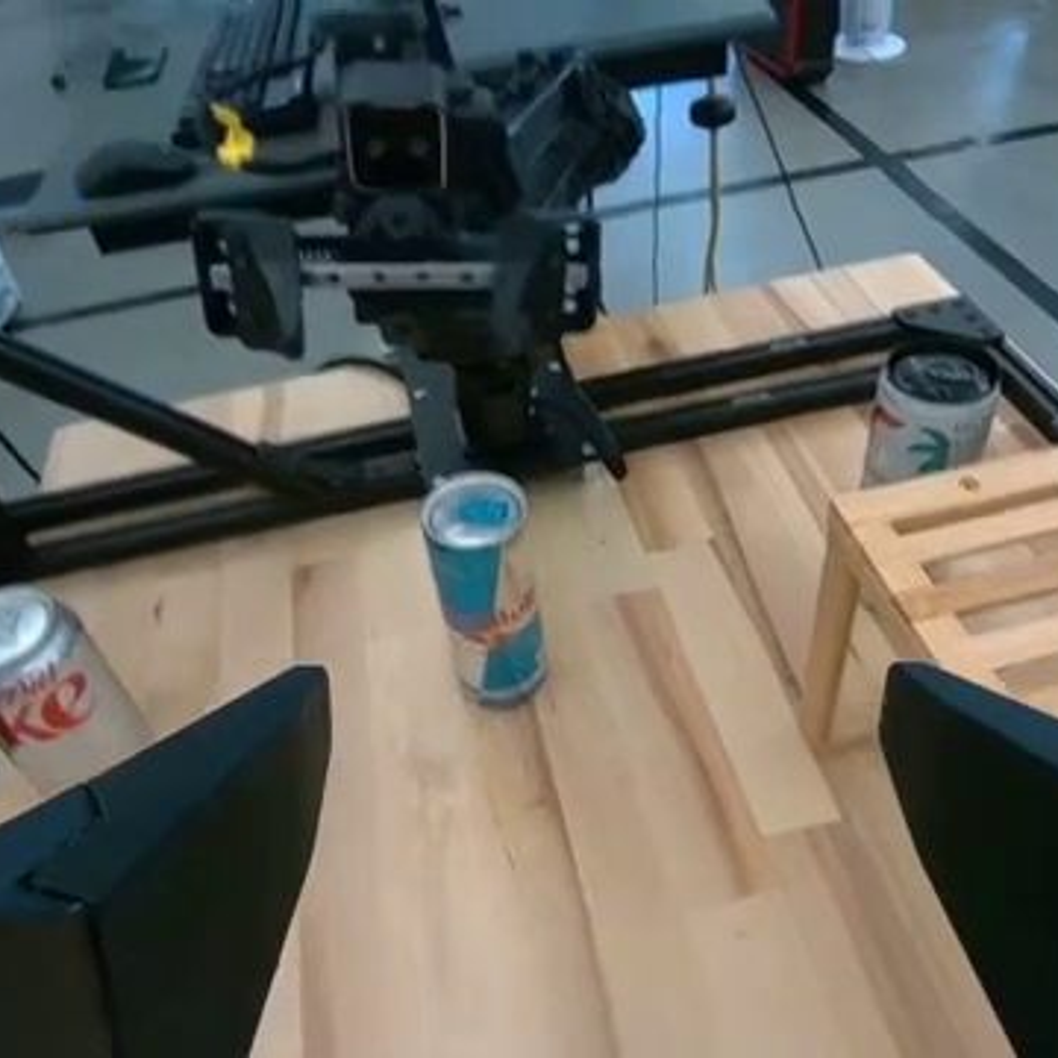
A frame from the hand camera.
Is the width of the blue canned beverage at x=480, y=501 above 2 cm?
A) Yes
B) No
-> A)
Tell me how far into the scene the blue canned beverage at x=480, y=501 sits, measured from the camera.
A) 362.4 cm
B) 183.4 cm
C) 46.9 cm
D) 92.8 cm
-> C)
